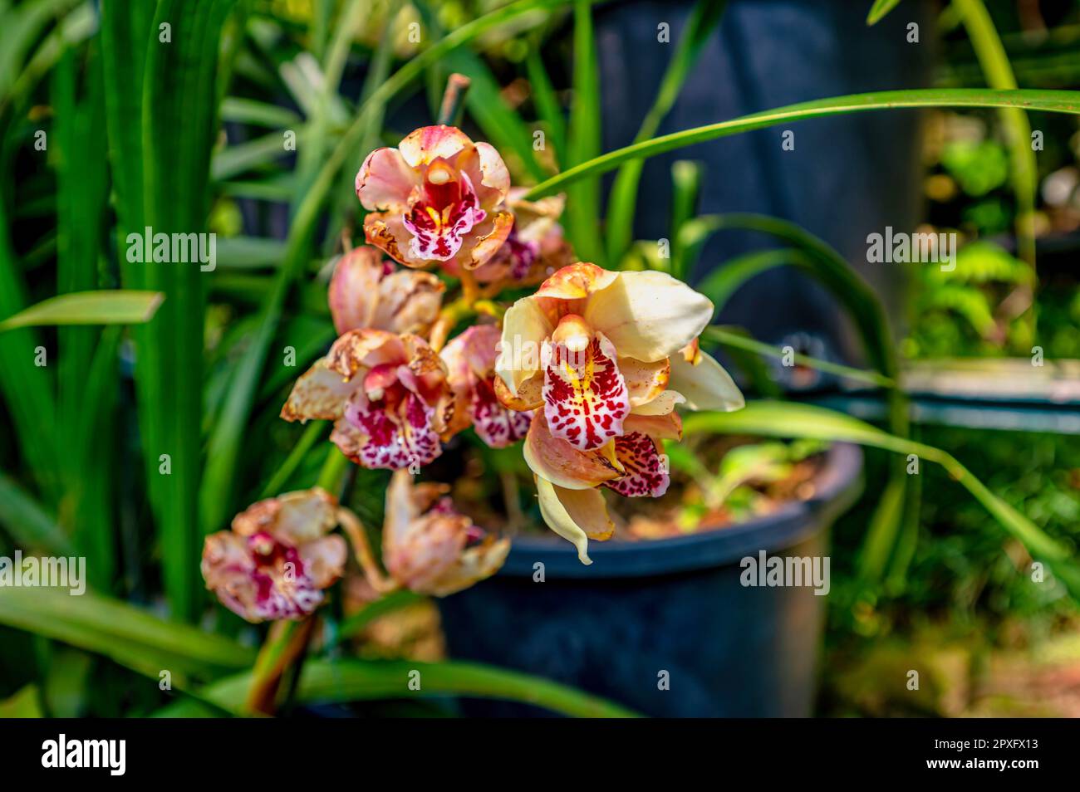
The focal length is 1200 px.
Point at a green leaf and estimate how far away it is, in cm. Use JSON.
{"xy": [396, 686], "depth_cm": 72.0}
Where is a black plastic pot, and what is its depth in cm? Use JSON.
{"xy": [663, 613], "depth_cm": 81.9}
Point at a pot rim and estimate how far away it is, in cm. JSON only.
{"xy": [701, 543], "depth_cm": 79.4}
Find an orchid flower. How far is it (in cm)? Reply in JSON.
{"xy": [606, 386], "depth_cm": 51.9}
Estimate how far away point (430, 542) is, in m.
0.64
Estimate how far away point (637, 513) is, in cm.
94.1
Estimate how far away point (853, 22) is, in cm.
107.6
